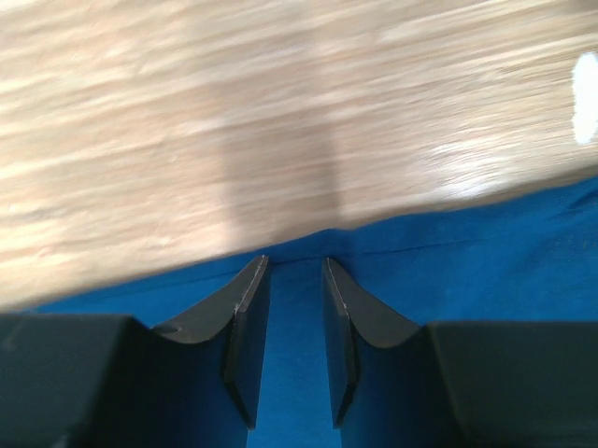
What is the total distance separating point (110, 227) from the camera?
16.3cm

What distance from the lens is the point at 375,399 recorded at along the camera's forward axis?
60mm

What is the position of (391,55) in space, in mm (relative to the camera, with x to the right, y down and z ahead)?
(33, -61, 131)

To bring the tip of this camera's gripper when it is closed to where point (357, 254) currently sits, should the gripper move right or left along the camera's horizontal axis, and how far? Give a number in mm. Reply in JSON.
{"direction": "right", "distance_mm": 26}

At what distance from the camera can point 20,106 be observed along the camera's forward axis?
0.156 m

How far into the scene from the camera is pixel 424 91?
0.433ft

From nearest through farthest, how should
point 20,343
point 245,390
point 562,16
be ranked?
point 20,343 < point 245,390 < point 562,16

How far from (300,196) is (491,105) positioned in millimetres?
78

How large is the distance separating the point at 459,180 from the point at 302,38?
0.079 m

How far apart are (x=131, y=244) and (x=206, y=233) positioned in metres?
0.036

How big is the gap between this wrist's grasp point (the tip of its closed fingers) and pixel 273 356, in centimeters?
4.8

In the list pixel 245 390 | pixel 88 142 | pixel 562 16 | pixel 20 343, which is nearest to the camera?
pixel 20 343

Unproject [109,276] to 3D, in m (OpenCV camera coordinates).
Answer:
(-0.089, 0.025, 0.169)

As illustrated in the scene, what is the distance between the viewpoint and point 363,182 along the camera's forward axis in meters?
0.143

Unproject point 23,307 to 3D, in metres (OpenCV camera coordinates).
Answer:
(-0.138, 0.042, 0.180)

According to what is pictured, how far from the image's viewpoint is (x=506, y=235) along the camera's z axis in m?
0.137

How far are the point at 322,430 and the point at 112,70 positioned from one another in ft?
0.607

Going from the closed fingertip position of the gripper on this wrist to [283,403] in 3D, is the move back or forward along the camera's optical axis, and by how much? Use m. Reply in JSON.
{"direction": "forward", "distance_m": 0.025}

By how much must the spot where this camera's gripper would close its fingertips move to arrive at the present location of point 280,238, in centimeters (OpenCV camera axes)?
(-0.5, -1.2, 0.4)

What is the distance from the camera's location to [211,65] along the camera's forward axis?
14.1cm

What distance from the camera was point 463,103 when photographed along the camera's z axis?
0.131 m

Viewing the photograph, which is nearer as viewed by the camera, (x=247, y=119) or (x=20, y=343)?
(x=20, y=343)

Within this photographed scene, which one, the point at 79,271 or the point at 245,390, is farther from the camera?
the point at 79,271

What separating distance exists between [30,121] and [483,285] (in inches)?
7.95

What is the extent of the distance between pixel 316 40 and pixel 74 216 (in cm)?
12.9

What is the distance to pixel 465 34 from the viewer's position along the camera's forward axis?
126 millimetres

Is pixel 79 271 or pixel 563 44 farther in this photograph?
pixel 79 271
